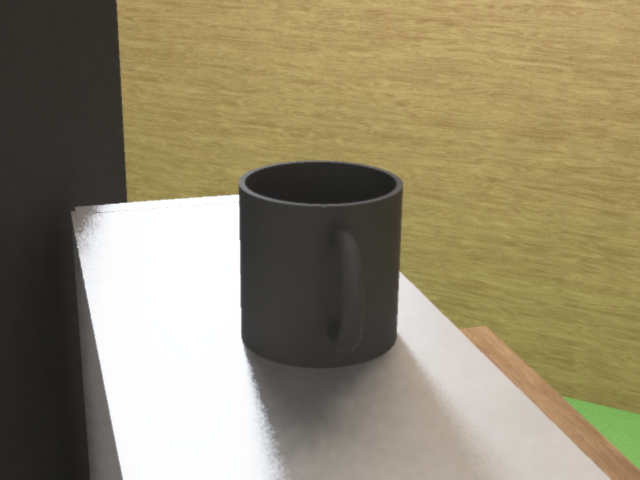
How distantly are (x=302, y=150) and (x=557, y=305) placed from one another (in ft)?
3.106

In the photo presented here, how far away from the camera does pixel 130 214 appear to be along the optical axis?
70.6 centimetres

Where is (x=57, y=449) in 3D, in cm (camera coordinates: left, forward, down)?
(19.7, 75.1, 15.7)

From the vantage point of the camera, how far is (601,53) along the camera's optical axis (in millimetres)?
2726

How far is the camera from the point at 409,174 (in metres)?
3.105

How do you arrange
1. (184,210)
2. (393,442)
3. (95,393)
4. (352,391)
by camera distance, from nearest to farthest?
(393,442), (352,391), (95,393), (184,210)

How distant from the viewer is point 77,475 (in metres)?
0.790

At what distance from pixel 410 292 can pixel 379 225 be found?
0.373 ft

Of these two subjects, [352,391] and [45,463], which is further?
[45,463]

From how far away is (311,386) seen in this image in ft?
1.529

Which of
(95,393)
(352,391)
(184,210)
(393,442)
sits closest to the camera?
(393,442)

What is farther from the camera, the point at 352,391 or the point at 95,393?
the point at 95,393

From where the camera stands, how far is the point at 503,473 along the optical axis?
399 mm

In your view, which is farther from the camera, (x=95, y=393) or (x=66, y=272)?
(x=66, y=272)

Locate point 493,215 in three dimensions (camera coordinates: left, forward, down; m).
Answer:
(-0.521, 3.012, -0.074)

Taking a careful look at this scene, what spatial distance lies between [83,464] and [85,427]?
0.030m

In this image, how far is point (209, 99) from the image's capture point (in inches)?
132.97

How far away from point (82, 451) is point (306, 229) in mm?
418

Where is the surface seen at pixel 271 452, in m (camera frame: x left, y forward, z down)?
(0.020, 0.411, 0.087)

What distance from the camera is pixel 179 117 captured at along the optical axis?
11.345 feet

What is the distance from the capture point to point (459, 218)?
306.8 cm

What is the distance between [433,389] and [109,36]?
44.3 cm

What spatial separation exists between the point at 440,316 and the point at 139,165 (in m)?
3.157
